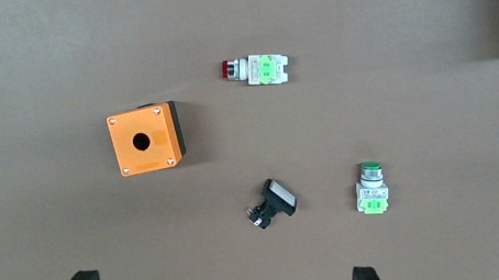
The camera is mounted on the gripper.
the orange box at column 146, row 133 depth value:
0.51 m.
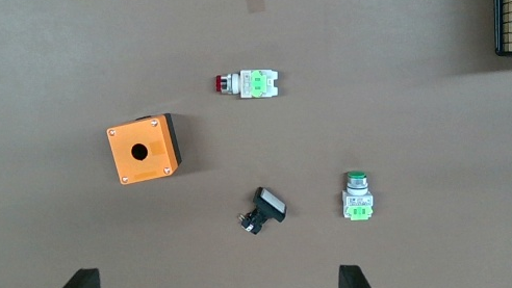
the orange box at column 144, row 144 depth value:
0.52 m.
